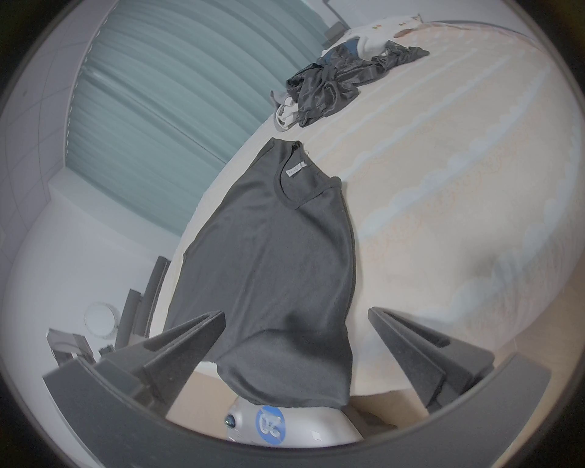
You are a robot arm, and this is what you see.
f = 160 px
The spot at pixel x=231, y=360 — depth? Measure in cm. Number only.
13.7
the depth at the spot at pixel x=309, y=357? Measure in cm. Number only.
9.2
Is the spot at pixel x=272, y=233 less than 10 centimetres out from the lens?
no
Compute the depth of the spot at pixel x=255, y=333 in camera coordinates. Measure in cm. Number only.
13.5
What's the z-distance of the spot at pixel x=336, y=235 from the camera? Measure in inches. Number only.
5.1
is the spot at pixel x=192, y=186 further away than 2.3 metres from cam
no
